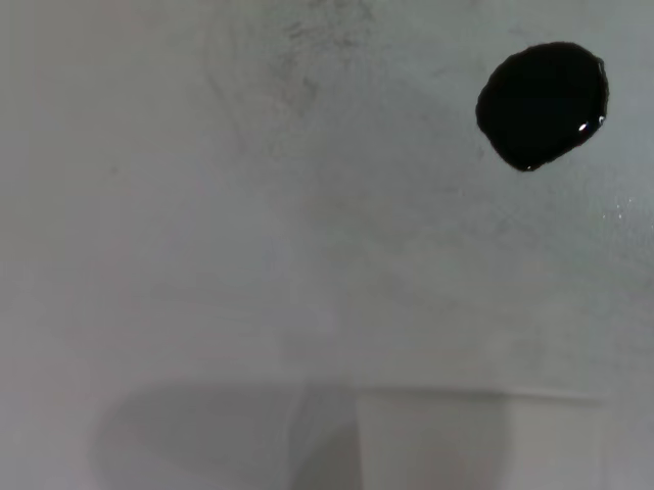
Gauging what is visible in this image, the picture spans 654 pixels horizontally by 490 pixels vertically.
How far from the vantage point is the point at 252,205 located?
0.26 m

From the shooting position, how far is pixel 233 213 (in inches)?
10.03
